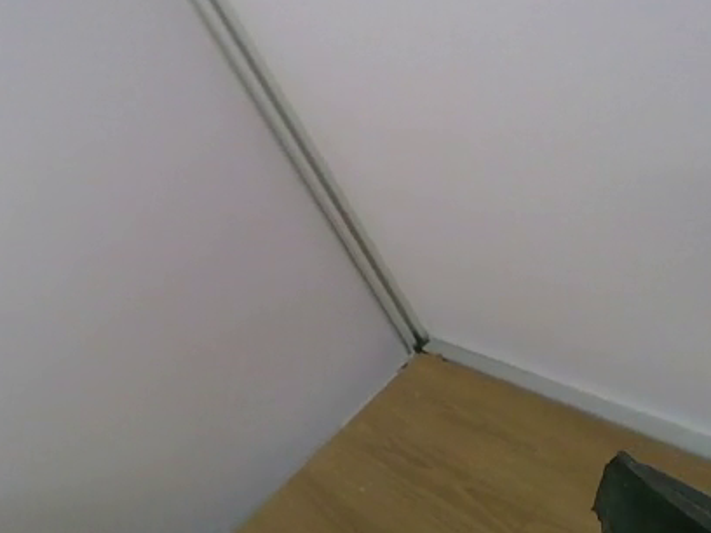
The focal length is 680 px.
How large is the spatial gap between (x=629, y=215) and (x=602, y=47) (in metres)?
0.133

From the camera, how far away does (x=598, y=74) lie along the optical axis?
1.453ft

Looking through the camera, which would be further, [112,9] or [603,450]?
[112,9]

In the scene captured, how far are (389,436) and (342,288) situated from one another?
20.2 centimetres

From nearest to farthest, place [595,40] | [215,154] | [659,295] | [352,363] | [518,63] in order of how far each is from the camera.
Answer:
[595,40] → [518,63] → [659,295] → [215,154] → [352,363]

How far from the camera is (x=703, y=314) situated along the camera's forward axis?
0.522 metres

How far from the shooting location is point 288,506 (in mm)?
787

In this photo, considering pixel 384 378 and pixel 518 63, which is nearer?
pixel 518 63

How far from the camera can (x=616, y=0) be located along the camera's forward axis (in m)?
0.400

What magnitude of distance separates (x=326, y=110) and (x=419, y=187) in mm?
132

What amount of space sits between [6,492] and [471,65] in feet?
2.105

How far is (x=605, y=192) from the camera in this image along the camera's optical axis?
51.0 cm

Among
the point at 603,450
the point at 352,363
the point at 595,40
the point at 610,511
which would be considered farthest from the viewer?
the point at 352,363

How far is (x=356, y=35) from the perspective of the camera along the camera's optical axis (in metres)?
0.603

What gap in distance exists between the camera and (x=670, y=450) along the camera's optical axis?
61.8 centimetres

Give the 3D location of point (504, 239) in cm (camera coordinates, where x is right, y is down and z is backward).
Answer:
(13.6, -2.5, -64.8)

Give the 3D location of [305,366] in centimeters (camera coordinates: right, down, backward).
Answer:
(-6.5, 13.0, -88.4)

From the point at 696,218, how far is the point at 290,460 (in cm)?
59.4

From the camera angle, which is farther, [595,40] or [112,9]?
[112,9]

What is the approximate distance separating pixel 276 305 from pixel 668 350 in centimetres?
44.3

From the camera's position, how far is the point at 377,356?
94.0 centimetres

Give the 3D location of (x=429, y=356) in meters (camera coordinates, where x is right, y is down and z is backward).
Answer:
(0.093, 0.115, -0.891)

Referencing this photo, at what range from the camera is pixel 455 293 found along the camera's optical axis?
80.2 cm
